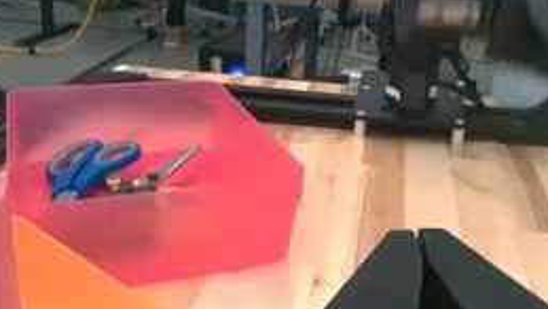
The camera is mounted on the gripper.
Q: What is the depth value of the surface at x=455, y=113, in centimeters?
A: Approximately 73.3 centimeters
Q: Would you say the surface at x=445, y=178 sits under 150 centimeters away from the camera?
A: Yes
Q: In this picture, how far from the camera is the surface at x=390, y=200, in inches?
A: Approximately 23.2 inches
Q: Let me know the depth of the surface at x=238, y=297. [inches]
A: Approximately 17.8 inches
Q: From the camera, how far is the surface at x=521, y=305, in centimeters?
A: Approximately 7.4 centimeters
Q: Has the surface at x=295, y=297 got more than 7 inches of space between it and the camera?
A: Yes
